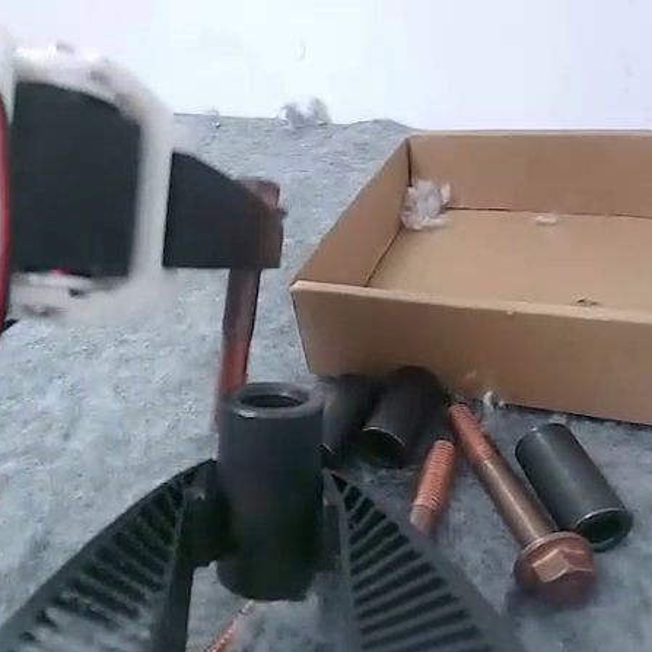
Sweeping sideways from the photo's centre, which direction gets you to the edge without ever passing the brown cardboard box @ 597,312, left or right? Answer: left
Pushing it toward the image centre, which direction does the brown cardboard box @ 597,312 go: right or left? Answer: left
